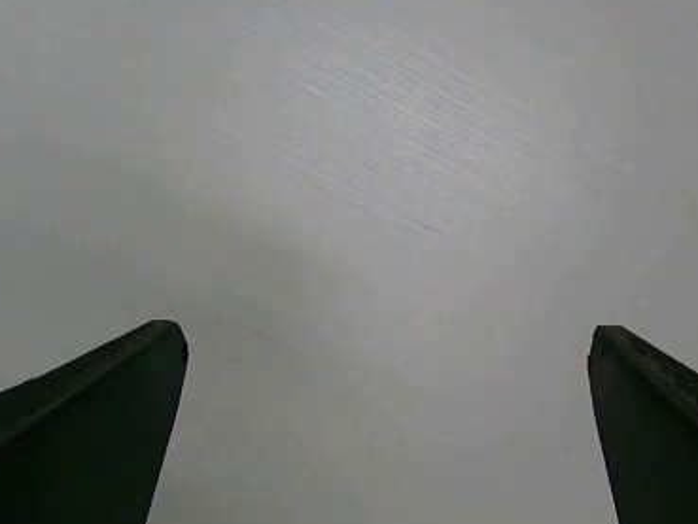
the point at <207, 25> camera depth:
44 cm
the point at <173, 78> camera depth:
44 cm
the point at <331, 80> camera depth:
45 cm
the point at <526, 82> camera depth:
47 cm
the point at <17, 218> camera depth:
43 cm
